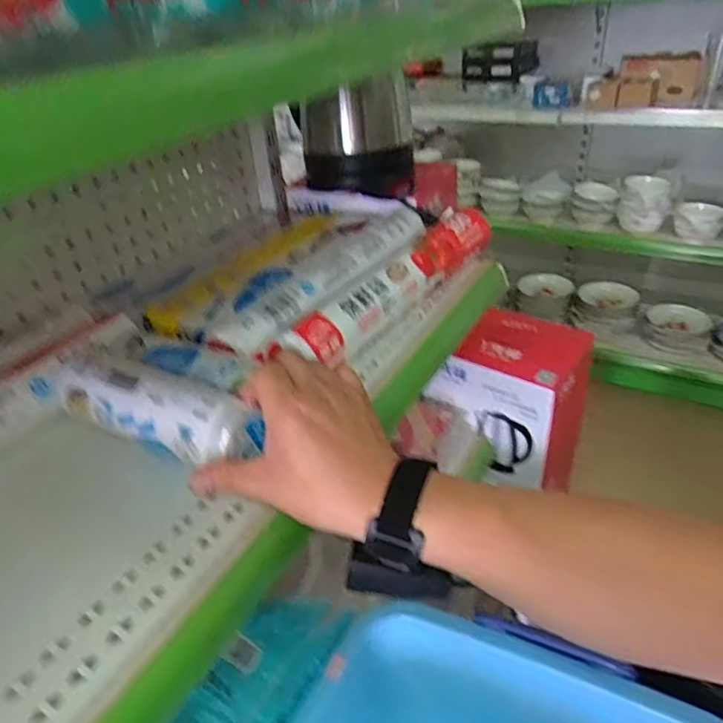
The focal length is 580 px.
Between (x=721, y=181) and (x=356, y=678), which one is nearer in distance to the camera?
(x=356, y=678)

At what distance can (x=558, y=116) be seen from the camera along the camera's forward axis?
144.1cm

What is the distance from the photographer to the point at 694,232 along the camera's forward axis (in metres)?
1.411

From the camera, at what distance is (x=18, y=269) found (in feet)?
1.811

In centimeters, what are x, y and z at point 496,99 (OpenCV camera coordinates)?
(34.1, -65.9, 146.4)

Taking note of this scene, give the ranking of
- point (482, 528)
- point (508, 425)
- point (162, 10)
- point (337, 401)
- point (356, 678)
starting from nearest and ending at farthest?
point (162, 10)
point (482, 528)
point (337, 401)
point (356, 678)
point (508, 425)

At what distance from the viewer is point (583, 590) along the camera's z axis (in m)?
0.327

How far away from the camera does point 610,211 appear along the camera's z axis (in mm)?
1495

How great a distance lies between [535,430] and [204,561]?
20.95 inches

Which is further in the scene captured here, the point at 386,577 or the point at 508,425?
the point at 508,425

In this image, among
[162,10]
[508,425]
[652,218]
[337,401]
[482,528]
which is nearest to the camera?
[162,10]

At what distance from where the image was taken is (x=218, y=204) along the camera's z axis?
76.1cm

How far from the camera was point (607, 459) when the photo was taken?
5.541ft

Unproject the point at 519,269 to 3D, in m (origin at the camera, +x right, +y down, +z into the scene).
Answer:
(0.545, -0.318, 1.998)

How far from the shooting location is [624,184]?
1425mm

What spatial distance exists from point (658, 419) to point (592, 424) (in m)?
0.170

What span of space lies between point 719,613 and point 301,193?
67.5 centimetres

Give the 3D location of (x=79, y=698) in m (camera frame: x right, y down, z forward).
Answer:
(-0.150, 0.179, 0.309)

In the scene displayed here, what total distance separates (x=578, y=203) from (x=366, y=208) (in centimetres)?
98.9

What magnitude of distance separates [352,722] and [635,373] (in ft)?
4.054

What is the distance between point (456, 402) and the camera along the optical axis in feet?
2.800

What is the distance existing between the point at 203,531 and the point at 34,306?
340 millimetres
